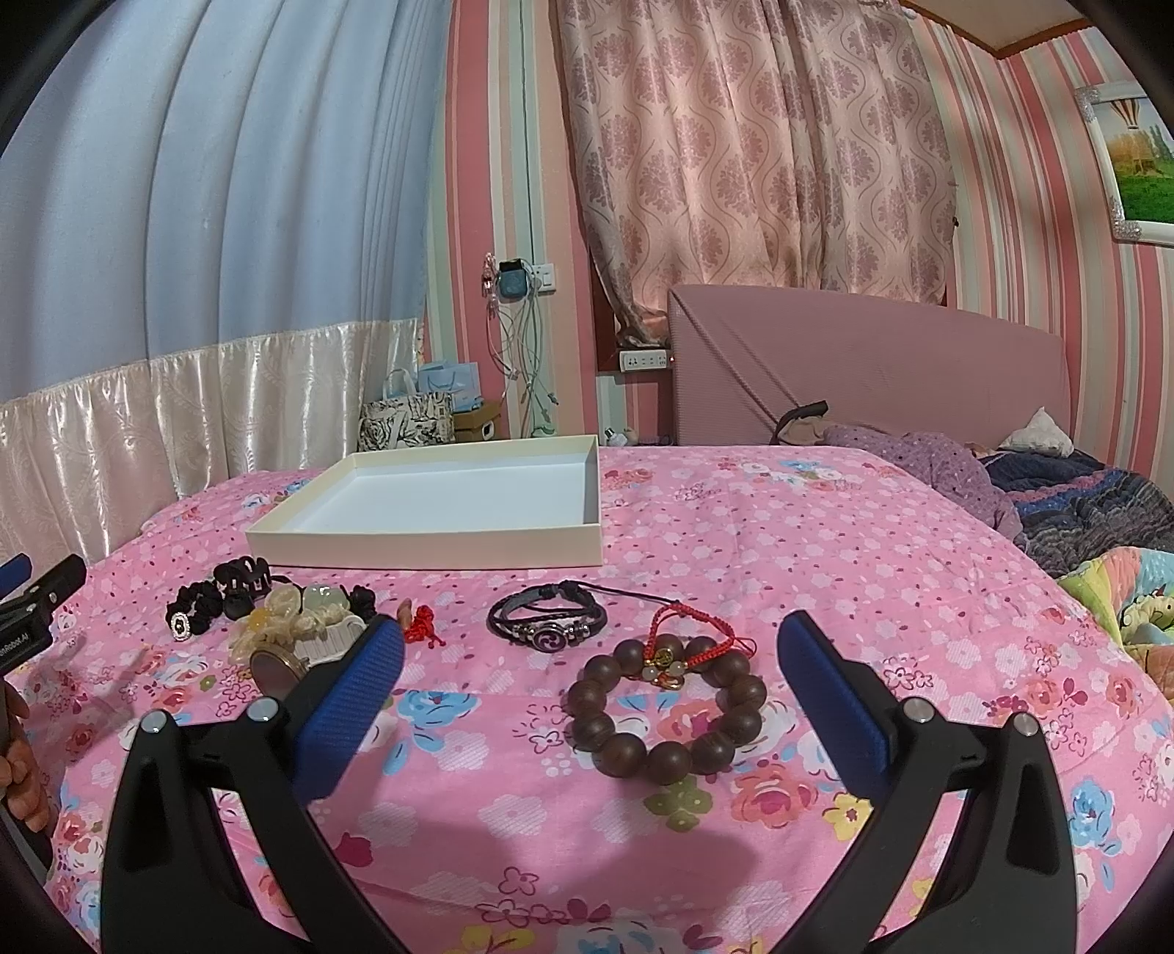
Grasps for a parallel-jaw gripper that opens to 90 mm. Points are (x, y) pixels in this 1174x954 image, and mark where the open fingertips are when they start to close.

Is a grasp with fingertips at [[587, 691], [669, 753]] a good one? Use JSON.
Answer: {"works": false, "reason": "too_narrow"}

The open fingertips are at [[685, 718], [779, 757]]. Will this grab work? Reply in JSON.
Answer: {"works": true}

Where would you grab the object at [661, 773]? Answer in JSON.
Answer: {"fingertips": [[699, 708], [785, 726]]}

